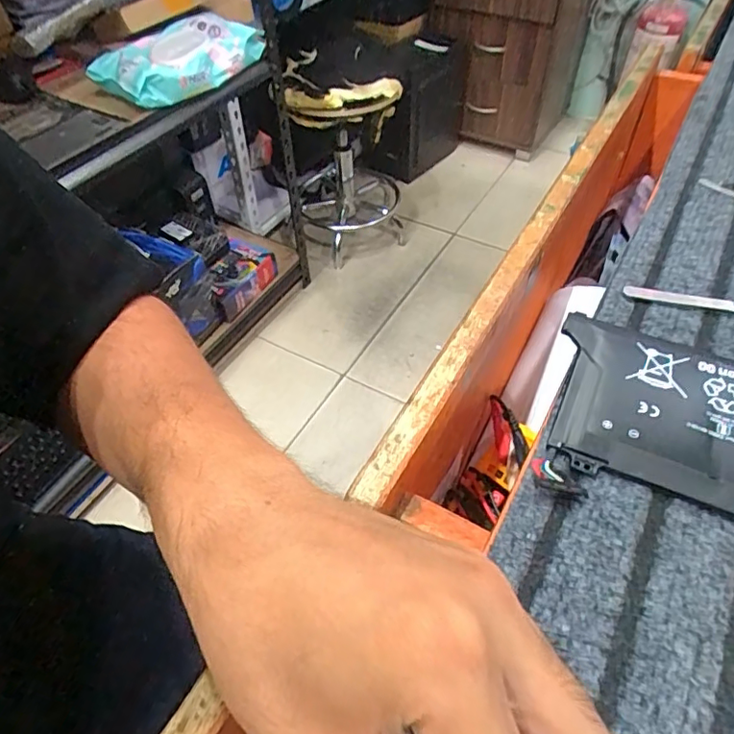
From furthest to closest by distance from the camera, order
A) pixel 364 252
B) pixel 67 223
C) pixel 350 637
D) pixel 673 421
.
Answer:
pixel 364 252
pixel 67 223
pixel 673 421
pixel 350 637

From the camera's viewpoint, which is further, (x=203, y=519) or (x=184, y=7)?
(x=184, y=7)

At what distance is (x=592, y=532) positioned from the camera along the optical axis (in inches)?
9.06

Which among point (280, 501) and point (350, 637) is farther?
point (280, 501)

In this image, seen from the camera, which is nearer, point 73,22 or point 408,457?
point 408,457

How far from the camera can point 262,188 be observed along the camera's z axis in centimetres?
167.4

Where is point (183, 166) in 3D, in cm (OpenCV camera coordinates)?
(-46.4, -50.6, 137.0)

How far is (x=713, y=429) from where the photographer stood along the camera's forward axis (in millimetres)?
253

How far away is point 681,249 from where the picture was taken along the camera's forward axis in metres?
0.346

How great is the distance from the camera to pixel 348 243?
1669mm

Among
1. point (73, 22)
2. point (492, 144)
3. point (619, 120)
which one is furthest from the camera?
point (492, 144)

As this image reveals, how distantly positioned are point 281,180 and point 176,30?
81.2cm

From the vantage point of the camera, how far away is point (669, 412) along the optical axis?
259 millimetres

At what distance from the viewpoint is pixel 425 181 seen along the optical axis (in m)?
1.811

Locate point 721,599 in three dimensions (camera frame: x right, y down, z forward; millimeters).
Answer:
(136, 89, 212)

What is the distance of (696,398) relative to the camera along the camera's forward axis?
0.867 feet

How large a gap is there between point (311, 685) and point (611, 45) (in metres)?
2.122

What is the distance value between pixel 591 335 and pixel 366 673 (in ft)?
0.729

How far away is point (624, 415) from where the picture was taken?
10.15 inches

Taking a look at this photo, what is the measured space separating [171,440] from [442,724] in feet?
0.426

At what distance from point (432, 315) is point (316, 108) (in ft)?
1.848

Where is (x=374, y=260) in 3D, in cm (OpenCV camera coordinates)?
(2.1, -31.1, 159.2)

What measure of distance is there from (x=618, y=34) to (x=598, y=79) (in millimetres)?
254
